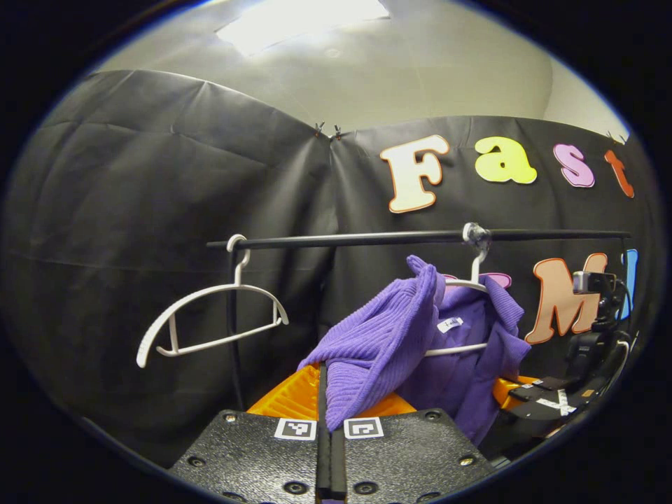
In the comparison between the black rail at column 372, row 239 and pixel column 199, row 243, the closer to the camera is the black rail at column 372, row 239.
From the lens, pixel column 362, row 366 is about 11.1 cm away.
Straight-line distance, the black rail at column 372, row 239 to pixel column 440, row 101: 109.3 cm.
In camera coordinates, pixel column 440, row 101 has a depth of 79.3 cm.
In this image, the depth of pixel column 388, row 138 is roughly 88.5 cm.
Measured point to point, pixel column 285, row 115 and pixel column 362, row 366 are 107.0 cm apart.
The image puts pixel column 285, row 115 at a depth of 81.3 cm.
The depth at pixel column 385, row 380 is 9.7 cm.
